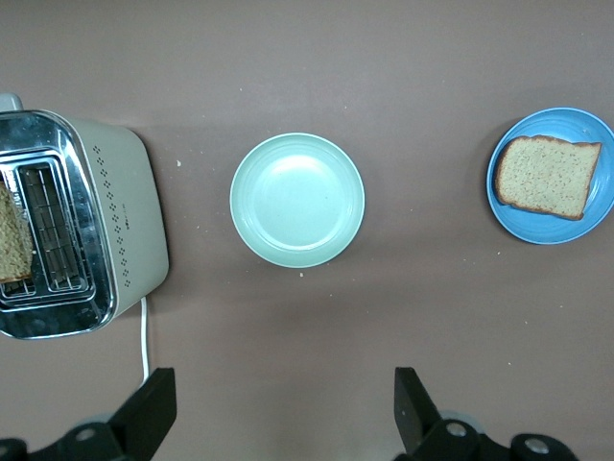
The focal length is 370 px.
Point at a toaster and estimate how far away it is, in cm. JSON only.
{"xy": [78, 226], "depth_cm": 39.5}
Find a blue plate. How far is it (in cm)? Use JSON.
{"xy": [600, 216], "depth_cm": 54.4}
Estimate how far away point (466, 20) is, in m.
0.522
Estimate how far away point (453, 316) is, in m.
0.600
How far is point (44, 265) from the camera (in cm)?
40.7
